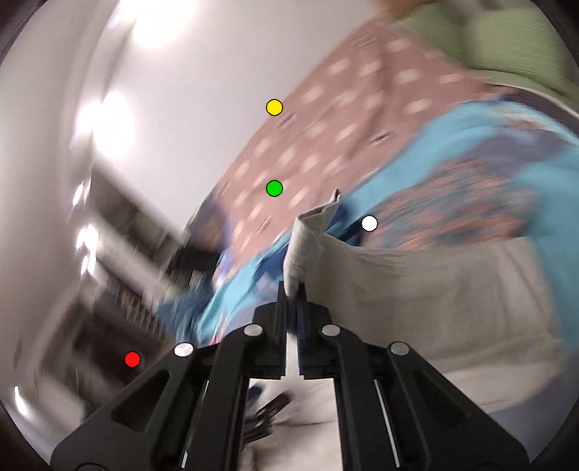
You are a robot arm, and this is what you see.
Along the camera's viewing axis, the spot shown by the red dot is 3172 mm out.
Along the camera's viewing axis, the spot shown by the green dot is 1106 mm out.
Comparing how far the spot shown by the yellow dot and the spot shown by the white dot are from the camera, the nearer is the spot shown by the white dot.
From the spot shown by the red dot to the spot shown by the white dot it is 5192 mm.
